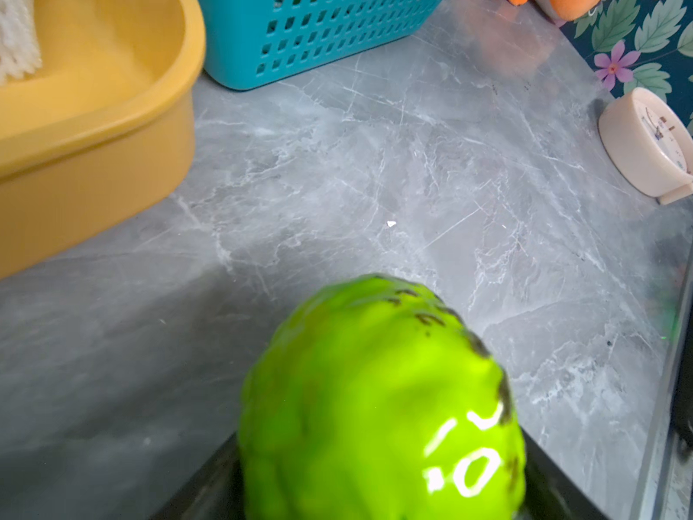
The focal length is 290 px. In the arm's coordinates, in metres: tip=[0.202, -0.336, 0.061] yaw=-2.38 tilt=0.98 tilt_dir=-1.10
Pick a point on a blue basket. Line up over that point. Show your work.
Blue basket: at (267, 38)
Going straight down, the gripper lands at: (385, 426)
Offset right in the image ≈ -0.063 m
Offset up in the image ≈ 0.168 m
Image right, in the arm's axes = (cos(yaw), sin(yaw)) = (cos(-2.38), sin(-2.38)) = (-0.724, -0.690)
Image up, in the arm's axes = (-sin(yaw), cos(yaw)) = (0.690, -0.724)
Move = offset right × image right + offset up × image up = -0.063 × (-0.724, -0.690) + 0.168 × (0.690, -0.724) = (0.162, -0.078) m
New position = tip + move = (0.202, -0.336) + (0.162, -0.078) = (0.364, -0.414) m
Distance to move = √(0.162² + (-0.078)²) = 0.180 m
Already lined up (within 0.02 m)? 0.180 ≥ 0.02, so no
